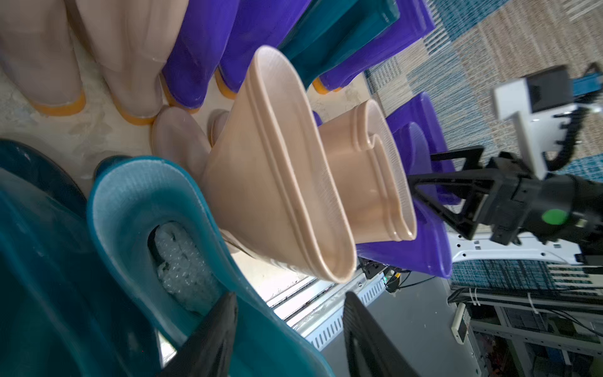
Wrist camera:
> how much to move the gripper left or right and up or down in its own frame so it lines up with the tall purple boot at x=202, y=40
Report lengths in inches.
It's 4in to the left and 5in up in the gripper's frame.
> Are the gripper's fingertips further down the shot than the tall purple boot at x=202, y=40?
Yes.
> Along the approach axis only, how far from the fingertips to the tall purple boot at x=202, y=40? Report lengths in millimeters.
Close to 221mm.
